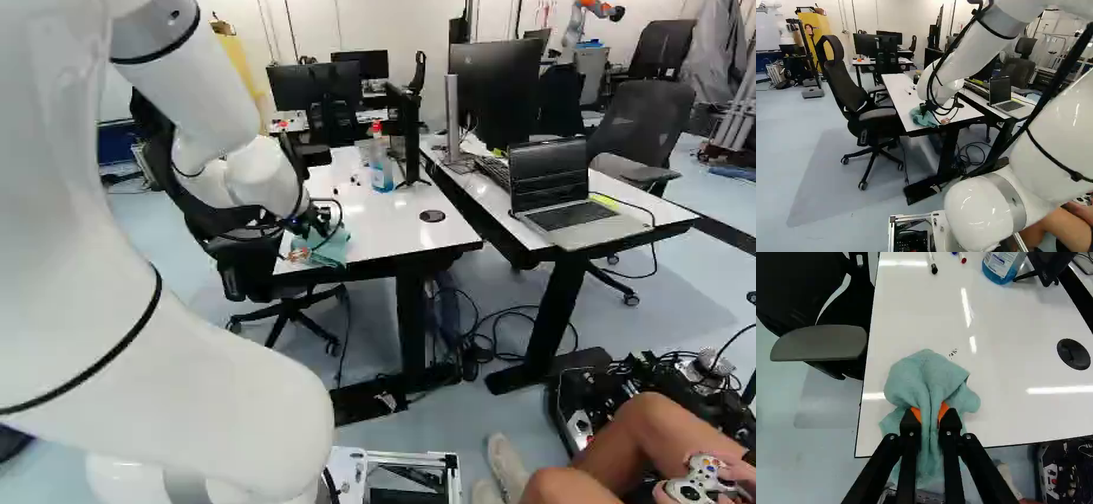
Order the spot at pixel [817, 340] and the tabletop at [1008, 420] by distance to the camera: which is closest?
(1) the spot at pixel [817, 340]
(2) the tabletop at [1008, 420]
2
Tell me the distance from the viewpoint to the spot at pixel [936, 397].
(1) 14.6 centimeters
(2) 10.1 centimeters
1
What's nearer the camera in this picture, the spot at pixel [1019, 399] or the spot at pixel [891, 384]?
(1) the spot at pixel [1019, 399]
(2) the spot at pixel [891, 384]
2
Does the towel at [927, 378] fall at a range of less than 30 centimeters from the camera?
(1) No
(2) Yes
2
